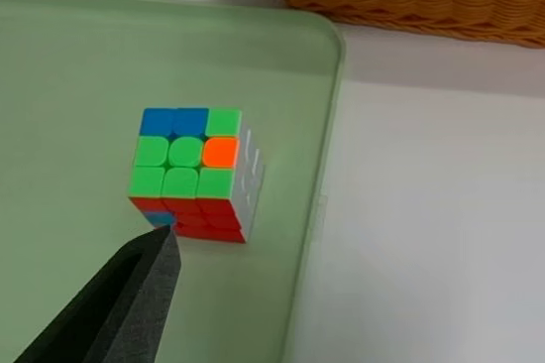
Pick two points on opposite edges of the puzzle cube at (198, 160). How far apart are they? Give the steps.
Real size ≈ 7.4 cm
Edge pixels: (188, 236), (205, 108)
Apparent size = √((205 - 188)² + (236 - 108)²) = 129 px
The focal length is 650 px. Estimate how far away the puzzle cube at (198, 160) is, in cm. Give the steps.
Depth = focal length × real size / apparent size = 650 × 7.4 / 129 = 37.3 cm
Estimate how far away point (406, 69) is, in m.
0.428
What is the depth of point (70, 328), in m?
0.088
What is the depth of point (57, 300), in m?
0.377
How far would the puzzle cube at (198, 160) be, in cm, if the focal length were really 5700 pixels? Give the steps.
Depth = focal length × real size / apparent size = 5700 × 7.4 / 129 = 327.0 cm
